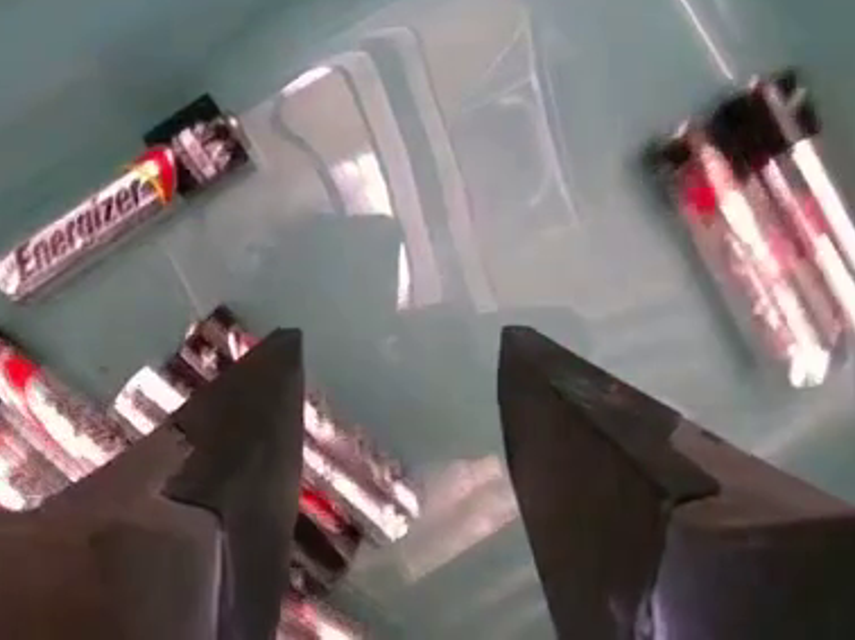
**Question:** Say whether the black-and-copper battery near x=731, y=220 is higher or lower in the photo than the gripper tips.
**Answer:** higher

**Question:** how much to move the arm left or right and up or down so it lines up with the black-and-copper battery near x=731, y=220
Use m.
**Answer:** 0.067 to the right; 0.011 up

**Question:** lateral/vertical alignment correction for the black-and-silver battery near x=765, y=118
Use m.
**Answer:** 0.073 to the right; 0.029 up

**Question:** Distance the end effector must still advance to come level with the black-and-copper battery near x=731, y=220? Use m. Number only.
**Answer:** 0.036

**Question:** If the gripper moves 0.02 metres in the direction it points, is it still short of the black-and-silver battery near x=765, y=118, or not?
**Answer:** yes

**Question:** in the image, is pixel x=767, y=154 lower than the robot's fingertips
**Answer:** no

